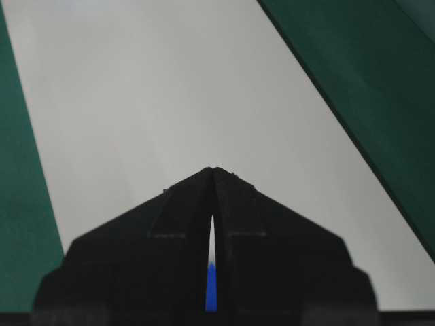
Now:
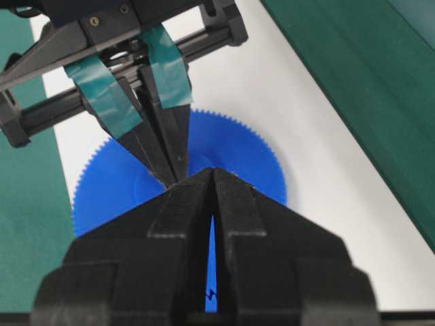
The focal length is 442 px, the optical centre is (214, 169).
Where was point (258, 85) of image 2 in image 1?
[244, 72]
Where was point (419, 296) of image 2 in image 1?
[409, 288]
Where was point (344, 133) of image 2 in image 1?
[332, 122]
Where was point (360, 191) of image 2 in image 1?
[350, 183]
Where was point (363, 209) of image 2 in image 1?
[353, 201]
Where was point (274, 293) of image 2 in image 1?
on the gripper
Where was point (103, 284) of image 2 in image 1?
on the gripper
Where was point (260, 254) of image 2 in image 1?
on the gripper
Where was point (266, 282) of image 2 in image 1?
on the gripper
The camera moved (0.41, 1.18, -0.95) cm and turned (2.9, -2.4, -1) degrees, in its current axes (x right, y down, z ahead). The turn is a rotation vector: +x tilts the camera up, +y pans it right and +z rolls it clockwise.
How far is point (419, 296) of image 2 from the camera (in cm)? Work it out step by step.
Same point in image 1: (409, 288)
Lens distortion: small
Without the rotation = (409, 288) rotated by (-2.9, 2.4, 1) degrees = (432, 319)
Shift in y = 319 - 296 = 23 px
Pixels from centre = 319 - 169 = 150 px
Depth = (focal length * move down - pixels from centre * move ahead) / shift = (442 * 1.18 - 150 * (-0.95)) / 23 = (521.56 - (-142.5)) / 23 = 664.06 / 23 = 28.9 cm
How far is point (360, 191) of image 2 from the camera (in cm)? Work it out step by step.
Same point in image 1: (350, 183)
Lens distortion: small
Without the rotation = (350, 183) rotated by (-2.9, 2.4, 1) degrees = (371, 208)
Shift in y = 208 - 191 = 17 px
Pixels from centre = 208 - 169 = 39 px
Depth = (focal length * move down - pixels from centre * move ahead) / shift = (442 * 1.18 - 39 * (-0.95)) / 17 = (521.56 - (-37.05)) / 17 = 558.61 / 17 = 32.9 cm
